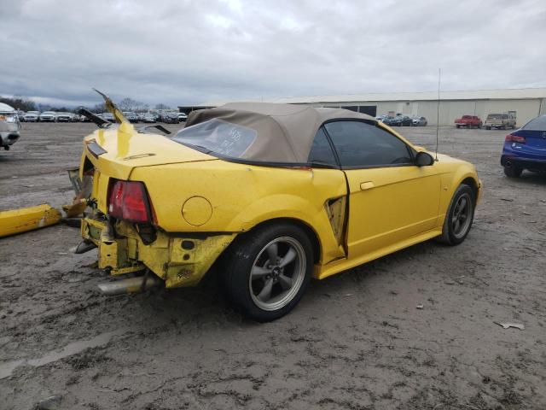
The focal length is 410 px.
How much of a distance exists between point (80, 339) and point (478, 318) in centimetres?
275

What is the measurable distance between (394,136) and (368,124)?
1.06 ft

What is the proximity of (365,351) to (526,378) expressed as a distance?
0.89 meters

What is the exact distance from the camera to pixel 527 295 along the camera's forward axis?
3.40m

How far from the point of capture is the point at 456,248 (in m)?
4.52

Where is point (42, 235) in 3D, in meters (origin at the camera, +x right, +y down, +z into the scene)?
(-2.58, 0.34, 4.63)

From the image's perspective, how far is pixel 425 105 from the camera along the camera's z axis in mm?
58375

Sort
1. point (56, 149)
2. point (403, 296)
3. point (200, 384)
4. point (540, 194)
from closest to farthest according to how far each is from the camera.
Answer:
point (200, 384) < point (403, 296) < point (540, 194) < point (56, 149)

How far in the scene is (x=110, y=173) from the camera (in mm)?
2572

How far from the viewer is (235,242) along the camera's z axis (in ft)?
8.69

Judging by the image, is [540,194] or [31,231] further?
[540,194]

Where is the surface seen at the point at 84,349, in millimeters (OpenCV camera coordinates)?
(-1150, 884, 2527)

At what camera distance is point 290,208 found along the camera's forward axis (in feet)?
9.00

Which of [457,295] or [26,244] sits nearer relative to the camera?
[457,295]

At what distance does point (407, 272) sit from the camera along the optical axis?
3830 millimetres

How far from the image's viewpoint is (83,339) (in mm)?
2635

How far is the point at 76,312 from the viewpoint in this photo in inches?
116

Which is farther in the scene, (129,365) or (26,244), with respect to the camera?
(26,244)

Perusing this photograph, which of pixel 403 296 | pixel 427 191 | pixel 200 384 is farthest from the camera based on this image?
pixel 427 191

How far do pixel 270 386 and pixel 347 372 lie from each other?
457mm

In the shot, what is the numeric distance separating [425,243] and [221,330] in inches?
110

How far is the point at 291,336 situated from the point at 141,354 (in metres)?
0.94

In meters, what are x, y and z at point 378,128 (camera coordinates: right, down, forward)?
(0.96, -0.69, 3.75)
